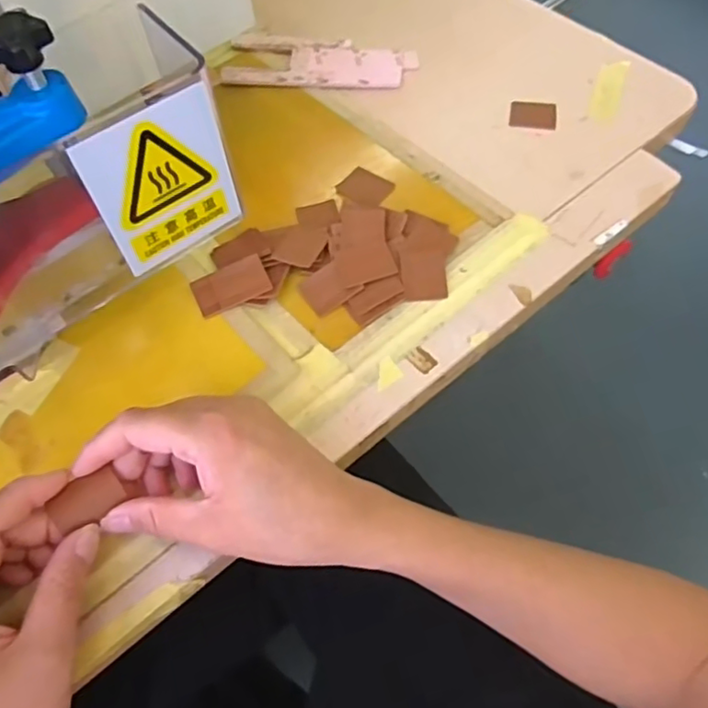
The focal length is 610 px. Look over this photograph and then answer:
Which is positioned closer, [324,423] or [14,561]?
[14,561]

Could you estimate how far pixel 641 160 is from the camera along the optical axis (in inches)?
19.47

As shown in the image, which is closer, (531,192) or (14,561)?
(14,561)

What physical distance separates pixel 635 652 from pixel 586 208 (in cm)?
31.0

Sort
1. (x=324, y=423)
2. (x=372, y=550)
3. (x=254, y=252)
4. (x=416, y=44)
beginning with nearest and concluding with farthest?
(x=372, y=550) → (x=324, y=423) → (x=254, y=252) → (x=416, y=44)

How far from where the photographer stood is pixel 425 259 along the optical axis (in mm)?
442

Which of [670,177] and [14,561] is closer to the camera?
[14,561]

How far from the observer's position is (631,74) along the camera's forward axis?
0.550m

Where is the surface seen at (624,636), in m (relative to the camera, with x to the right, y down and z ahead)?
(0.156, 0.163, 0.352)

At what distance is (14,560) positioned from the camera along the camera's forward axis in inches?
12.95

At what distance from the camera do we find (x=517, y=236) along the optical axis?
45.6cm

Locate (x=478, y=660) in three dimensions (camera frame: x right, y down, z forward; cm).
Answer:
(9.6, 23.6, 46.8)

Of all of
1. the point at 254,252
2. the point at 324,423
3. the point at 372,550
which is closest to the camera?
the point at 372,550

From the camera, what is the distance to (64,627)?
0.984 ft

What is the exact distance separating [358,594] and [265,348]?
21.6 cm

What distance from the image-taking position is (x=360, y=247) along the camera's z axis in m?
0.445

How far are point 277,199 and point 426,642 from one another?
14.41 inches

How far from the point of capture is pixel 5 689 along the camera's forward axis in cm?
27.1

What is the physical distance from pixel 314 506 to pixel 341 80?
41.1cm

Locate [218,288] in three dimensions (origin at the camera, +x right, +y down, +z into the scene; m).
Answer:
(-0.097, -0.047, 0.436)

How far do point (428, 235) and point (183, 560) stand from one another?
0.919 ft

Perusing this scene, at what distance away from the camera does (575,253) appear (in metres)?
0.450

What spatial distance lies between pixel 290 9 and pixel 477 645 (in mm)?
620
